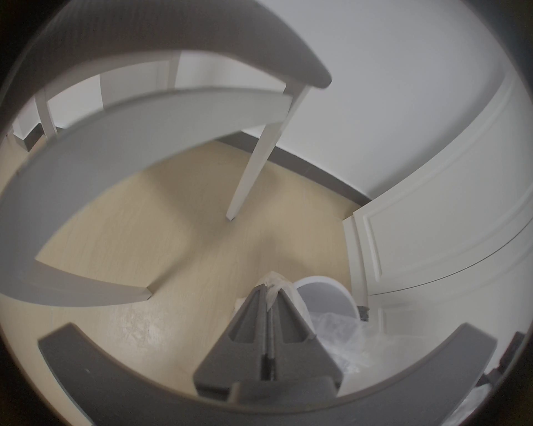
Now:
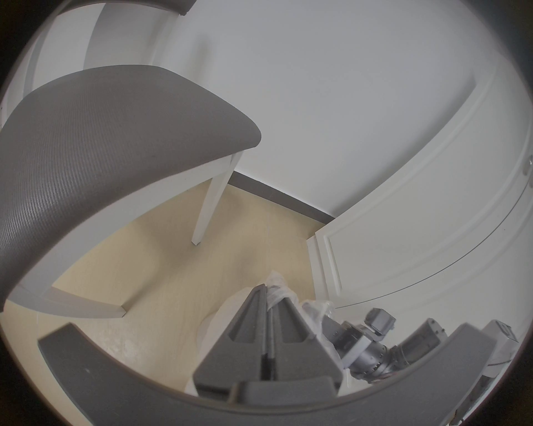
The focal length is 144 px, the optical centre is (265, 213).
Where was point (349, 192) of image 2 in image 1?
[388, 172]
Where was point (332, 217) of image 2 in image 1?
[369, 199]
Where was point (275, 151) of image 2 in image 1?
[315, 121]
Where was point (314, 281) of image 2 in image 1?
[350, 265]
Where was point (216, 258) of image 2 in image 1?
[253, 235]
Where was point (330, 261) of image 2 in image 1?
[369, 243]
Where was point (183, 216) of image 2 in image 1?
[216, 190]
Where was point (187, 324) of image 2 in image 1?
[220, 306]
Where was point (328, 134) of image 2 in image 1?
[371, 106]
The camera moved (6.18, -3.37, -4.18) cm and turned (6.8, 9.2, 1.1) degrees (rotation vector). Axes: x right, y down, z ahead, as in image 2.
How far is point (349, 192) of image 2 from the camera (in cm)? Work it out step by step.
Same point in image 1: (388, 172)
Lens distortion: too large to triangulate
Estimated depth: about 80.8 cm
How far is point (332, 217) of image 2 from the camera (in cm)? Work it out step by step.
Same point in image 1: (369, 199)
Lens distortion: too large to triangulate
Estimated depth: about 98.5 cm
